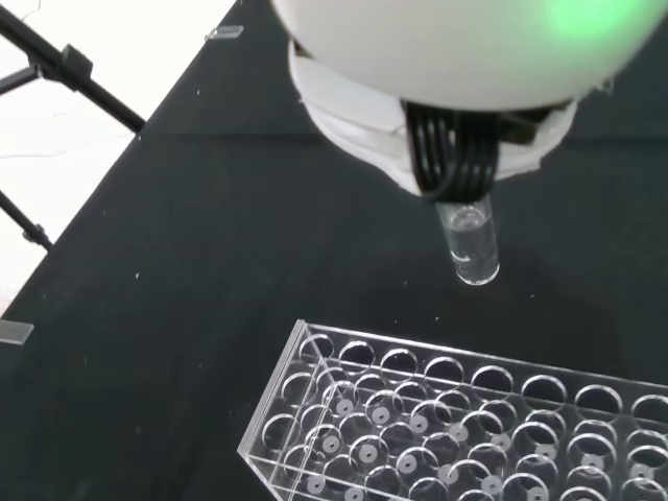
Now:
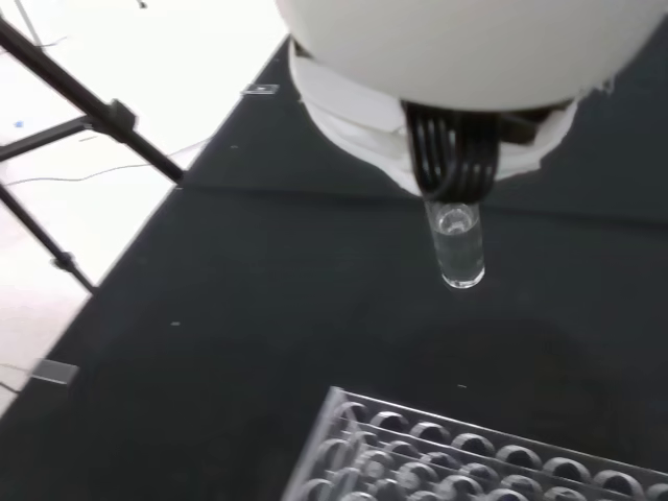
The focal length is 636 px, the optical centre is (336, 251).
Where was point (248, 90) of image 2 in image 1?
[213, 34]
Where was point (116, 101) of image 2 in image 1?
[69, 47]
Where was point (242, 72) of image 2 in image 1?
hidden
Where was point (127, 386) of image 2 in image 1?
[86, 339]
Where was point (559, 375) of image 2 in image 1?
[539, 300]
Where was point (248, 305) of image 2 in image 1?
[213, 250]
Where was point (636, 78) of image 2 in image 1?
out of view
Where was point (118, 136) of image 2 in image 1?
[71, 83]
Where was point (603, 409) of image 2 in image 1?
[586, 332]
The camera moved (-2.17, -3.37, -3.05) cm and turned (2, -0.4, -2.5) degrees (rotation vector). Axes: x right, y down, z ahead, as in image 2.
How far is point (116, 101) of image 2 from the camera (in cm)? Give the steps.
In image 1: (69, 47)
Lens distortion: small
Without the rotation = (69, 47) rotated by (-2, 0.4, 2.5) degrees = (86, 61)
Parallax in y = 61 - 101 = -40 px
Pixels from centre = 61 - 251 = -190 px
Depth = (focal length * move down - pixels from centre * move ahead) / parallax = (636 * (-3.37) - (-190) * (-3.05)) / (-40) = (-2143.32 - 579.5) / (-40) = -2722.82 / (-40) = 68.1 cm
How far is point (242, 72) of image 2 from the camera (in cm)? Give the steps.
In image 1: hidden, so can't triangulate
Depth ≈ 235.1 cm
